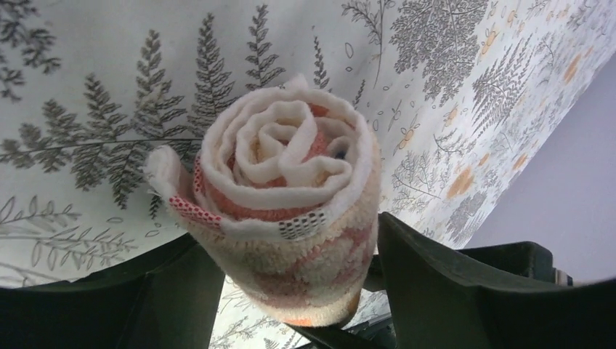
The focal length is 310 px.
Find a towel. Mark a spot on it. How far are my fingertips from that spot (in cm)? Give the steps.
Where the fingertips would meet: pixel (303, 218), depth ≈ 14.9 cm
Towel: pixel (274, 203), depth ≈ 8.2 cm
Ahead = object depth - fingertip depth = 8.2 - 14.9 = -6.7 cm
Right of the fingertips ≈ -0.6 cm
Down from the fingertips ≈ -1.3 cm
Distance = sqrt(ahead^2 + right^2 + down^2) = sqrt((-6.7)^2 + (-0.6)^2 + (-1.3)^2) = 6.9 cm
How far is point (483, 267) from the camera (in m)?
0.08
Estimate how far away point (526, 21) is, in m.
0.26
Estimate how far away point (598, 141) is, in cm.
64.4
